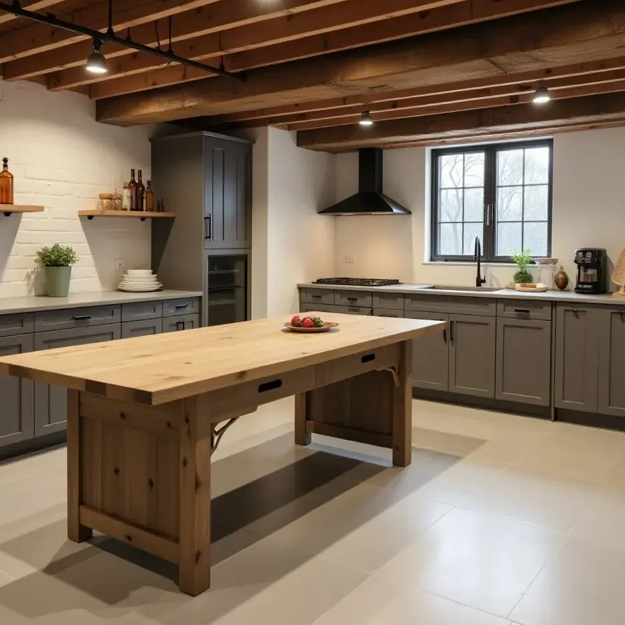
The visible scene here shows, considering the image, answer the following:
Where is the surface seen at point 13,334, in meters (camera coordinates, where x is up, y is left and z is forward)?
(-0.13, 1.77, 4.02)

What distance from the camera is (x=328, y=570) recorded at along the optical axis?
2.71m

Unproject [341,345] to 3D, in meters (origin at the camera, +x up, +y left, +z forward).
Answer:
(-0.15, -0.13, 3.10)

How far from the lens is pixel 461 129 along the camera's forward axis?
17.4 ft

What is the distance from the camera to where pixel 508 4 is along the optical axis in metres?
3.03

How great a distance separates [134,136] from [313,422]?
112 inches

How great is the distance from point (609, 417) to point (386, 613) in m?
3.14

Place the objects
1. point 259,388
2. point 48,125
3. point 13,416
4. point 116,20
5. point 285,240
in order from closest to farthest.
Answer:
point 259,388 < point 116,20 < point 13,416 < point 48,125 < point 285,240

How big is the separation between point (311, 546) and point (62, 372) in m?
1.31

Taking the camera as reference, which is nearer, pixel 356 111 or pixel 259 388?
pixel 259 388

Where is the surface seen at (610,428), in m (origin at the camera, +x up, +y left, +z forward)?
(-0.84, -2.16, 4.86)

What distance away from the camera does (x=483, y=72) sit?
11.8 feet

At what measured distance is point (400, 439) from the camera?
3.97 meters

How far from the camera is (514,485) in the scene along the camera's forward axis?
368 centimetres

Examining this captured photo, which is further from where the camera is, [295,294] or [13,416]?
[295,294]

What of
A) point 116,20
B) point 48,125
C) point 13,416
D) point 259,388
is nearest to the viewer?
point 259,388

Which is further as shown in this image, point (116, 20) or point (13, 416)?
point (13, 416)

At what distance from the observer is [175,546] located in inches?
102

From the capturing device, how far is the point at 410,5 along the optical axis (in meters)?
2.99

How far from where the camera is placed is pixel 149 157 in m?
5.67

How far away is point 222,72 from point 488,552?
2992mm

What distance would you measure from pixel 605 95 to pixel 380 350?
260 cm

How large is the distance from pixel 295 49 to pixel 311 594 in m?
2.82
